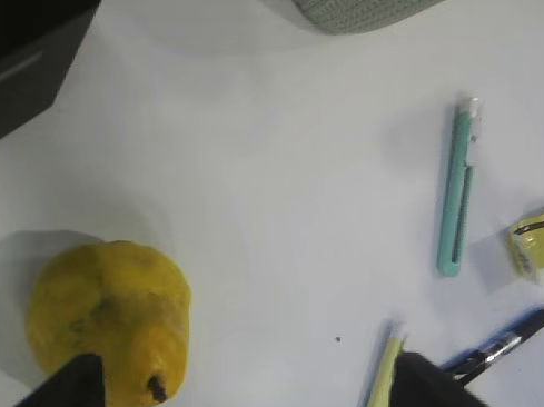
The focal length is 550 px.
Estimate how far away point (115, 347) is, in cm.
18.6
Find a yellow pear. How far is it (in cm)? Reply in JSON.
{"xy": [112, 300], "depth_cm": 19.8}
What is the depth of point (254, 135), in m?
0.307
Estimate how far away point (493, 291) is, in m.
0.383
